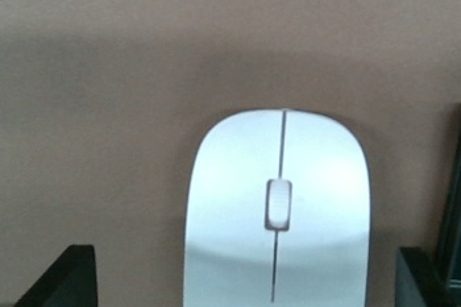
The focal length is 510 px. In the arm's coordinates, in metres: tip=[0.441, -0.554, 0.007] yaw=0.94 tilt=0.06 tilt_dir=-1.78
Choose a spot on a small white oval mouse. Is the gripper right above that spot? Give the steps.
Small white oval mouse: pixel (277, 251)
Where the gripper would land: (246, 276)
Gap right in the picture ~ 0.011 m
Gap up in the picture ~ 0.013 m
Picture right, in the arm's axes = (cos(yaw), sin(yaw)) = (cos(0.94), sin(0.94)) = (0.590, 0.808)
Picture up, in the arm's axes = (-sin(yaw), cos(yaw)) = (-0.808, 0.590)
Move = gap right * picture right + gap up * picture up = 0.011 * (0.590, 0.808) + 0.013 * (-0.808, 0.590) = (-0.004, 0.017) m
Target = tip + move = (0.441, -0.554) + (-0.004, 0.017) = (0.437, -0.537) m
Distance to move = sqrt((-0.004)**2 + 0.017**2) = 0.017 m
Lined up (within 0.02 m)? 0.017 < 0.02, so yes
